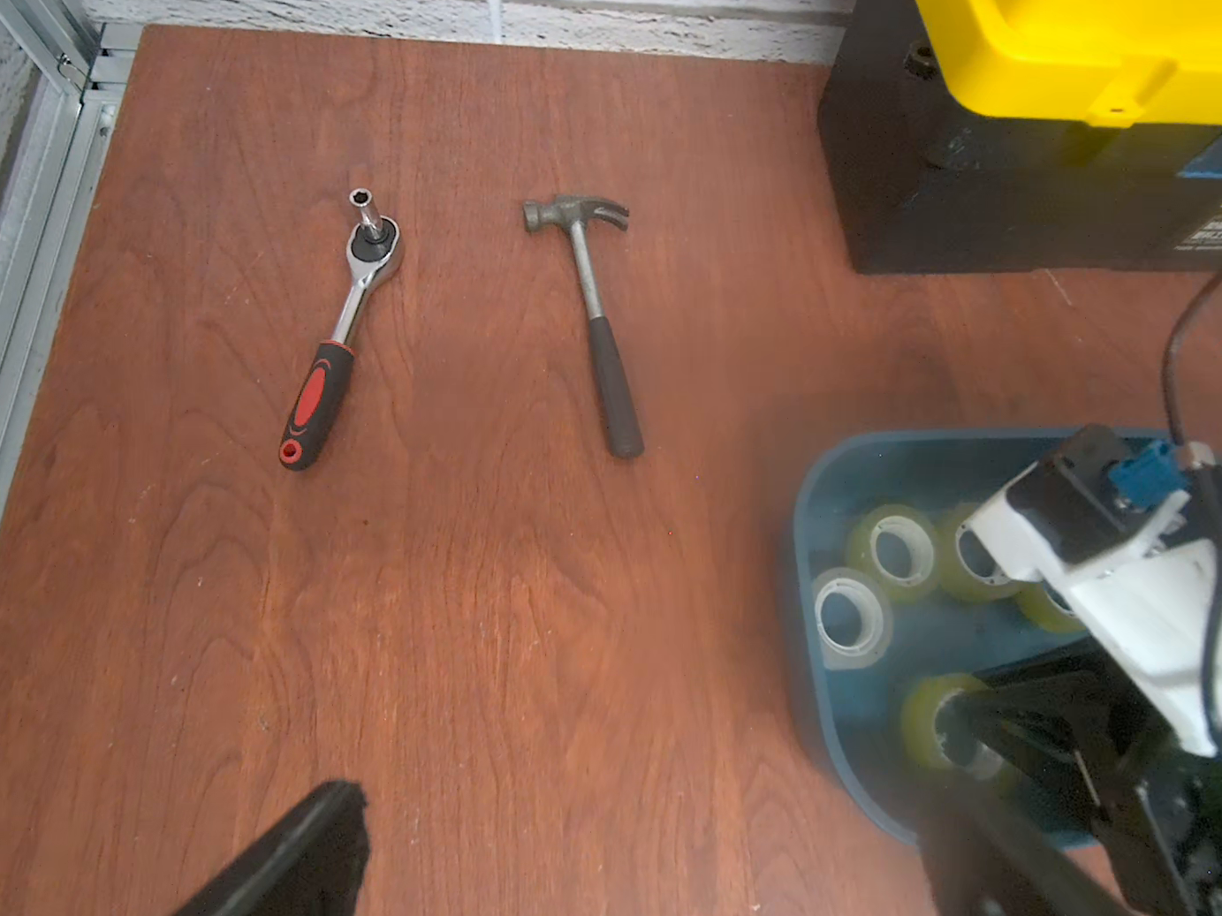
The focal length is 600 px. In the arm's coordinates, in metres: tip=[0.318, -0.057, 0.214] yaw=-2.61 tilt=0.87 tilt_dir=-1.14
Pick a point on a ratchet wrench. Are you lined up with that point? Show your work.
Ratchet wrench: at (375, 238)
Going straight down, the gripper lands at: (601, 748)
Error right in the image ≈ -0.141 m
Error up in the image ≈ 0.261 m
Image right, in the arm's axes = (cos(yaw), sin(yaw)) = (cos(-2.61), sin(-2.61)) = (-0.862, -0.507)
Image up, in the arm's axes = (-sin(yaw), cos(yaw)) = (0.507, -0.862)
Move = error right * image right + error up * image up = -0.141 * (-0.862, -0.507) + 0.261 * (0.507, -0.862) = (0.254, -0.153) m
Goal = tip + move = (0.318, -0.057) + (0.254, -0.153) = (0.572, -0.210) m
Length of the move = sqrt(0.254^2 + (-0.153)^2) = 0.297 m
Lined up (within 0.02 m)? 0.297 >= 0.02, so no
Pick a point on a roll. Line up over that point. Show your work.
Roll: at (853, 643)
Going straight down, the gripper lands at: (601, 748)
Error right in the image ≈ 0.125 m
Error up in the image ≈ 0.045 m
Image right, in the arm's axes = (cos(yaw), sin(yaw)) = (cos(-2.61), sin(-2.61)) = (-0.862, -0.507)
Image up, in the arm's axes = (-sin(yaw), cos(yaw)) = (0.507, -0.862)
Move = error right * image right + error up * image up = 0.125 * (-0.862, -0.507) + 0.045 * (0.507, -0.862) = (-0.085, -0.102) m
Goal = tip + move = (0.318, -0.057) + (-0.085, -0.102) = (0.233, -0.159) m
Length of the move = sqrt((-0.085)^2 + (-0.102)^2) = 0.133 m
Lined up before moving (within 0.02 m)? 0.133 >= 0.02, so no
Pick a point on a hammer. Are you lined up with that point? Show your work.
Hammer: at (565, 212)
Going straight down, the gripper lands at: (601, 748)
Error right in the image ≈ -0.031 m
Error up in the image ≈ 0.290 m
Image right, in the arm's axes = (cos(yaw), sin(yaw)) = (cos(-2.61), sin(-2.61)) = (-0.862, -0.507)
Image up, in the arm's axes = (-sin(yaw), cos(yaw)) = (0.507, -0.862)
Move = error right * image right + error up * image up = -0.031 * (-0.862, -0.507) + 0.290 * (0.507, -0.862) = (0.174, -0.234) m
Goal = tip + move = (0.318, -0.057) + (0.174, -0.234) = (0.492, -0.291) m
Length of the move = sqrt(0.174^2 + (-0.234)^2) = 0.292 m
Lined up (within 0.02 m)? 0.292 >= 0.02, so no
